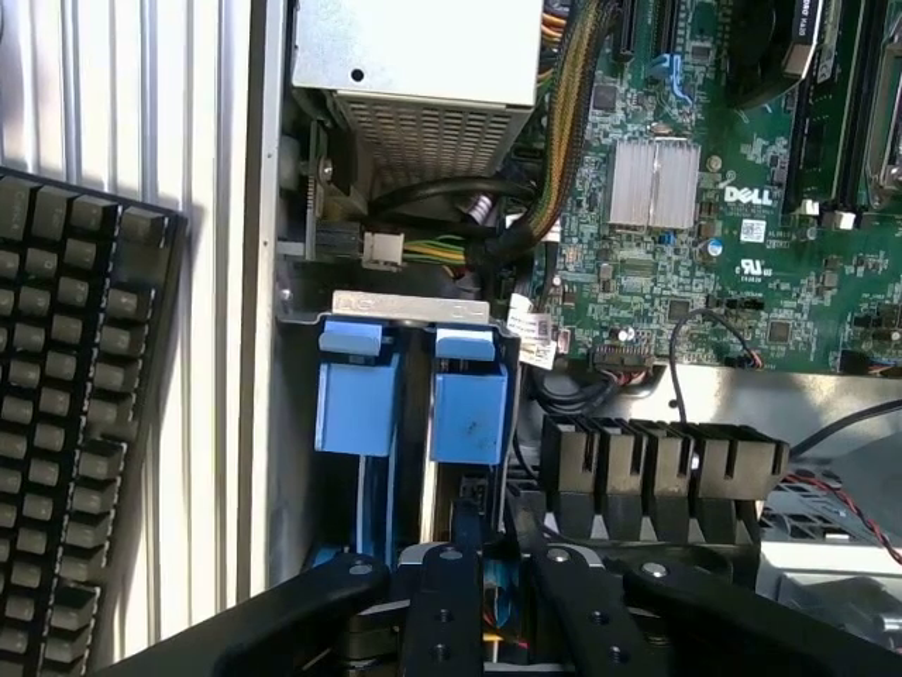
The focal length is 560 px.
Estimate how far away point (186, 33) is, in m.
0.296
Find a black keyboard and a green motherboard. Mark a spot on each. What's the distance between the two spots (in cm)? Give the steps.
Black keyboard: at (89, 260), depth ~ 27.3 cm
Green motherboard: at (809, 288), depth ~ 30.2 cm
Gap across the image ~ 37.7 cm
Depth gap = 30.2 - 27.3 = 2.9 cm
Distance = sqrt(gap across the image**2 + depth gap**2) = sqrt(37.7**2 + 2.9**2) = 37.8 cm
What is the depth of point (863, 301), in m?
0.305
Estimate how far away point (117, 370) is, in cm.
28.0
